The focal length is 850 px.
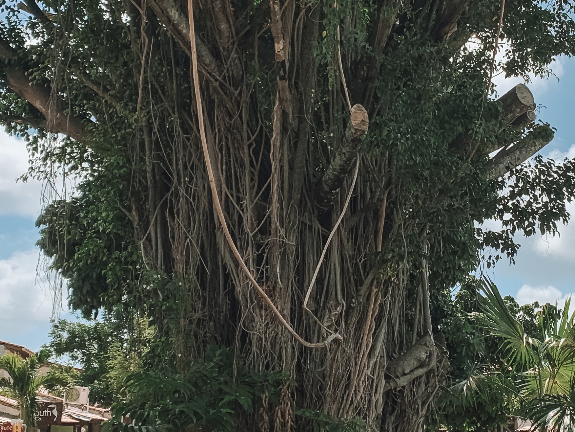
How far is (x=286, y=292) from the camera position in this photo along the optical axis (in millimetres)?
7776

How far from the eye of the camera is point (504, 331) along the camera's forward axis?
312 inches

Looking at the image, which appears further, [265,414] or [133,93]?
[133,93]

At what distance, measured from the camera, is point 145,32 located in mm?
8292

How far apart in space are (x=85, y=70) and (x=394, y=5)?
11.5 feet

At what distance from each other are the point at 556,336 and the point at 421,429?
2.14 metres

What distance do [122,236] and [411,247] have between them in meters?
3.75

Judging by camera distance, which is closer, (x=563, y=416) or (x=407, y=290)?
(x=563, y=416)

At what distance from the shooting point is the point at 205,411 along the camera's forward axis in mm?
6951

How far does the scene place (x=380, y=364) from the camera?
8370mm

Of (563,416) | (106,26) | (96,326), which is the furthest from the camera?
(96,326)

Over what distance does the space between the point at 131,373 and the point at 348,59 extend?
12.1 ft

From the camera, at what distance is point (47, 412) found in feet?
90.2

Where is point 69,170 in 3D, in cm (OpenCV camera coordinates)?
(-282, -57, 1114)

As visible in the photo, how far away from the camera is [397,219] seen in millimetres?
8307

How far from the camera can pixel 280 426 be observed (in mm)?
7462

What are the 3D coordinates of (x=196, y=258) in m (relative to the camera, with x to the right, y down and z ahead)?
(-0.88, 0.41, 8.27)

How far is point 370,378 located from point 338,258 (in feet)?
3.94

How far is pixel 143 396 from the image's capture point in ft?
23.8

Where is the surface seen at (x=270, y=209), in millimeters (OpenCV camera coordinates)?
(-155, -60, 7904)

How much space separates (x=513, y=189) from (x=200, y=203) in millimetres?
4645

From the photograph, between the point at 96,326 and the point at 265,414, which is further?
the point at 96,326

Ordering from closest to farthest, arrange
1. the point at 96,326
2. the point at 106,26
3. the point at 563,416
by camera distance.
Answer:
the point at 563,416
the point at 106,26
the point at 96,326
